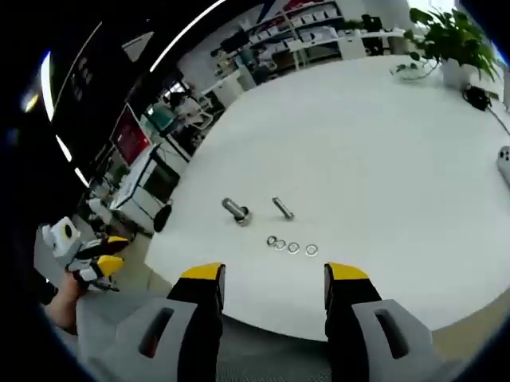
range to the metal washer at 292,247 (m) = 0.254
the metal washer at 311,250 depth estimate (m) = 0.237
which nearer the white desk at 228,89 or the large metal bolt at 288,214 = large metal bolt
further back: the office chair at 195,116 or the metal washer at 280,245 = office chair
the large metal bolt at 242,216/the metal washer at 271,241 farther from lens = large metal bolt
